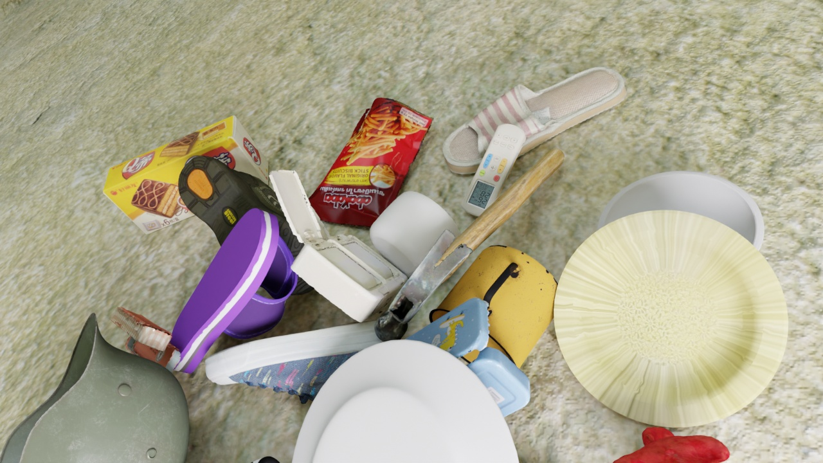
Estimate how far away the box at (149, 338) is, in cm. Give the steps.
Edge pixels: (111, 320), (179, 351)
Actual size parallel to the image plane: about 9.2 cm
Apparent size = sqrt((179 - 111)^2 + (351 - 320)^2) = 75 px
Focal length: about 590 px
Depth = focal length * actual size / apparent size = 590 * 9.2 / 75 = 72.4 cm
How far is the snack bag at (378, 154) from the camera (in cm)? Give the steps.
Edge pixels: (409, 107), (334, 223)
Actual size parallel to the image plane: about 20.2 cm
Apparent size = sqrt((409 - 334)^2 + (223 - 107)^2) = 138 px
Depth = focal length * actual size / apparent size = 590 * 20.2 / 138 = 86.4 cm
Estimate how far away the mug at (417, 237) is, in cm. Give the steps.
Edge pixels: (383, 256), (437, 203)
Actual size parallel to the image plane: about 9.0 cm
Apparent size = sqrt((437 - 383)^2 + (256 - 203)^2) = 76 px
Depth = focal length * actual size / apparent size = 590 * 9.0 / 76 = 69.9 cm
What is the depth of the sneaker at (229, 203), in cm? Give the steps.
Edge pixels: (179, 188), (301, 244)
Actual size parallel to the image plane: about 18.5 cm
Apparent size = sqrt((301 - 179)^2 + (244 - 188)^2) = 134 px
Depth = focal length * actual size / apparent size = 590 * 18.5 / 134 = 81.5 cm
